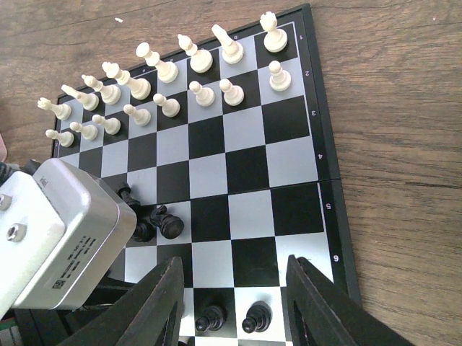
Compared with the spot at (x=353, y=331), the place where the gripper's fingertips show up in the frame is higher.
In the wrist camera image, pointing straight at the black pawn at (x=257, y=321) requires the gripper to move down.
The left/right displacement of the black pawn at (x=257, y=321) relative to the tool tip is 1.4 centimetres to the right.
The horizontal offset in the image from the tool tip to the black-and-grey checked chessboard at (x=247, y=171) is 1.0 centimetres to the right.
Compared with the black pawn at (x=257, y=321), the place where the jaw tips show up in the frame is higher.
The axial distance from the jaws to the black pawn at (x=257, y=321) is 4.3 centimetres.
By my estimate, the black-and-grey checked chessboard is 20.4 centimetres from the camera.
